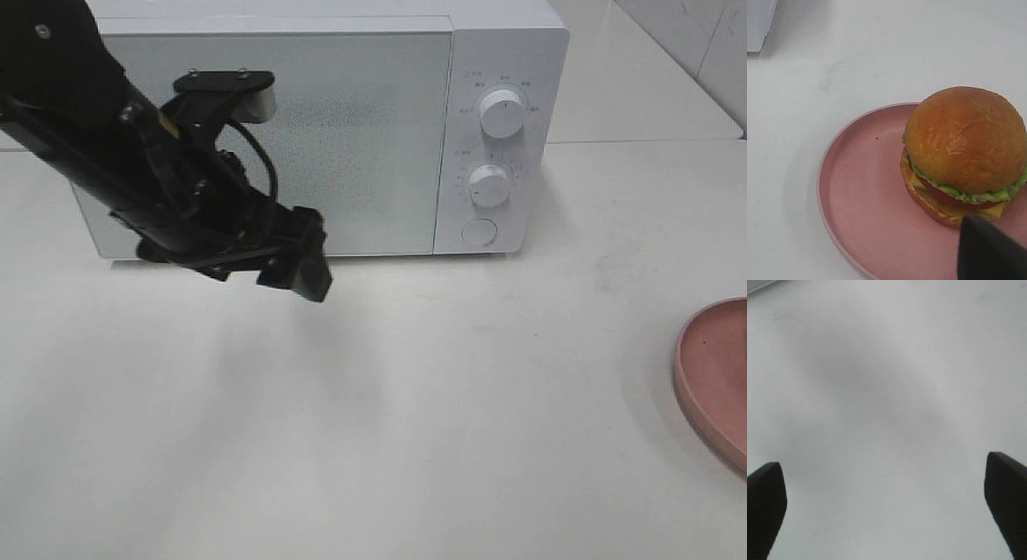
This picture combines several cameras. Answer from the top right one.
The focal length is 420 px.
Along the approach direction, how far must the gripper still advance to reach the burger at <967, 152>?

Roughly 185 millimeters

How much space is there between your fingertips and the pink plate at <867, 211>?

Roughly 272 millimeters

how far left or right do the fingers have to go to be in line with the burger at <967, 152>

Right 97 millimeters

